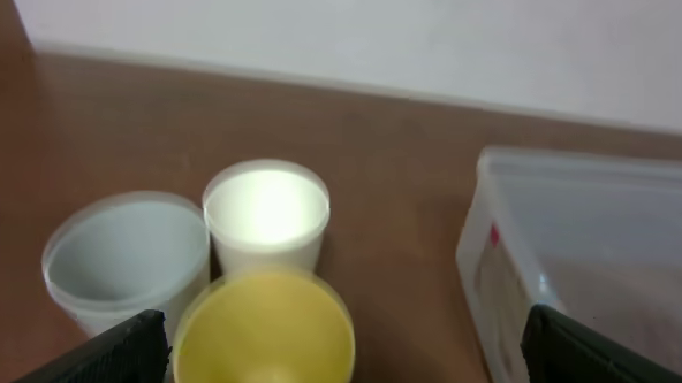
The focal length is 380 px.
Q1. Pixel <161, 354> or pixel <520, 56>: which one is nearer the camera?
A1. The closer one is pixel <161, 354>.

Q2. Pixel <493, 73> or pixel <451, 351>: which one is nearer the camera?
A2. The closer one is pixel <451, 351>.

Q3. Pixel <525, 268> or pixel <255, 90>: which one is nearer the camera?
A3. The closer one is pixel <525, 268>.

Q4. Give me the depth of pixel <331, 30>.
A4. Maybe 53.3cm.

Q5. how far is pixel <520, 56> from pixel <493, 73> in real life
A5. That's roughly 4.0cm.

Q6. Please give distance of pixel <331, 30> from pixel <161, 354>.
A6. roughly 51.8cm

